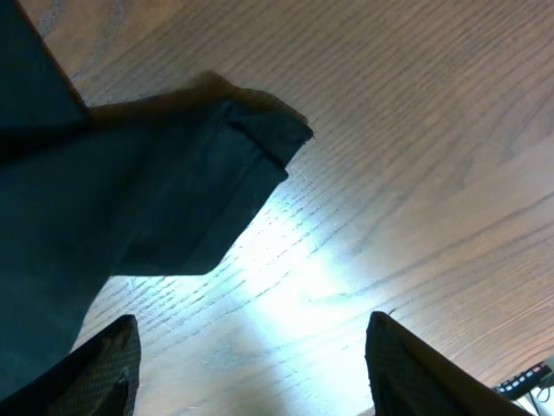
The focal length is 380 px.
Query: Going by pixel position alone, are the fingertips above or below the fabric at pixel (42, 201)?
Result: Below.
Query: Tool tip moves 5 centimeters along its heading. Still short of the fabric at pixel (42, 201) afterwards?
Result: Yes.
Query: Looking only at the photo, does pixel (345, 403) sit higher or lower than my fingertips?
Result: Lower.
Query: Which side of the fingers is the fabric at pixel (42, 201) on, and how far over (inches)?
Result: left by 4.2
